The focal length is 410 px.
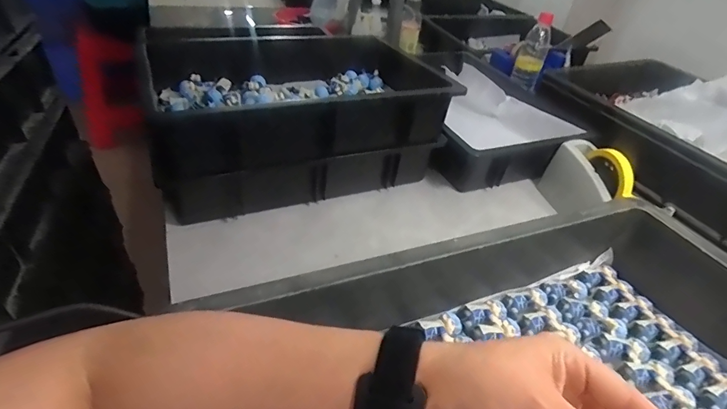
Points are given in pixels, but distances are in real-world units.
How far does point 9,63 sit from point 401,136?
1.940ft

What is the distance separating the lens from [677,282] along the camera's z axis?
0.538 meters

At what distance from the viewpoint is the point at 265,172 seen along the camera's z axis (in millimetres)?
581

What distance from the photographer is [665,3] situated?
201.6 centimetres

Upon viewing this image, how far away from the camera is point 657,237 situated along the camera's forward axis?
532mm

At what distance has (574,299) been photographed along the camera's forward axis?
1.714 feet

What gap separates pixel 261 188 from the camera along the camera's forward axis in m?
0.601

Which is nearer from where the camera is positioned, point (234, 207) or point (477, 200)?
point (234, 207)

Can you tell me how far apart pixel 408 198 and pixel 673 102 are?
0.740 metres

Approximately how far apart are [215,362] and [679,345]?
1.693 ft

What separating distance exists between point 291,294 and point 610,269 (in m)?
0.442

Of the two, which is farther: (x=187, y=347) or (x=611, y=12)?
(x=611, y=12)

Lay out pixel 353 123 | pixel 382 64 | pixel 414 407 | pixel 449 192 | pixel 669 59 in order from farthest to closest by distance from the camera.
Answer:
pixel 669 59
pixel 382 64
pixel 449 192
pixel 353 123
pixel 414 407

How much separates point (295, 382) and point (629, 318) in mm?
463

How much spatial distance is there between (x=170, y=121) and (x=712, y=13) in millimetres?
2436

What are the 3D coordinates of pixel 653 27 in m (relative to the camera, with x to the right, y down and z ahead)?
(1.471, -0.896, 2.091)

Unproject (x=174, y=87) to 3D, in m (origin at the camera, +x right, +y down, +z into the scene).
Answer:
(-0.326, -0.202, 0.713)

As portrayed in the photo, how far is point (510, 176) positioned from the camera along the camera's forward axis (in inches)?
29.43

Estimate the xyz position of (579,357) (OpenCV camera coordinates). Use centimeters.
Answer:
(10.9, 7.7, 20.8)

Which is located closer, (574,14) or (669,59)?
(669,59)

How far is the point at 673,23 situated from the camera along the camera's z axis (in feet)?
6.586

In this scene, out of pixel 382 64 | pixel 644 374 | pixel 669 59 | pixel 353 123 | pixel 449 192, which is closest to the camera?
pixel 644 374

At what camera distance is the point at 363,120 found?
57.8 cm
